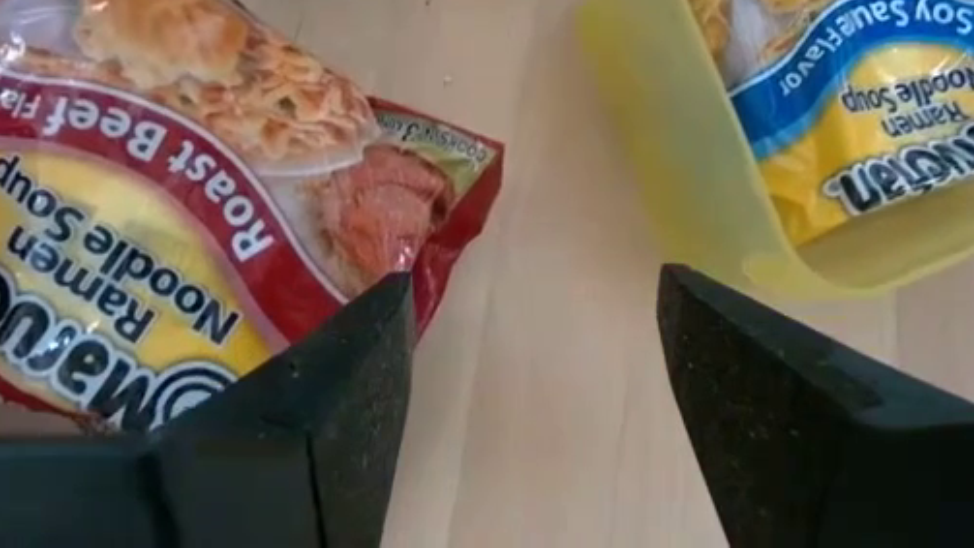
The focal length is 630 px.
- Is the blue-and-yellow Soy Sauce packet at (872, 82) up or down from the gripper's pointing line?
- Up.
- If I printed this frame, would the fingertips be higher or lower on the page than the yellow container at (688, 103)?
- Lower.
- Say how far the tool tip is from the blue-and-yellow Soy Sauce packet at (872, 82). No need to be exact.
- Approx. 14cm.
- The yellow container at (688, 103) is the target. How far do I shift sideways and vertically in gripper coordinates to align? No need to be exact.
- 4cm right, 2cm up.
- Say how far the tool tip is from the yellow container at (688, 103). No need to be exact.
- Approx. 8cm.
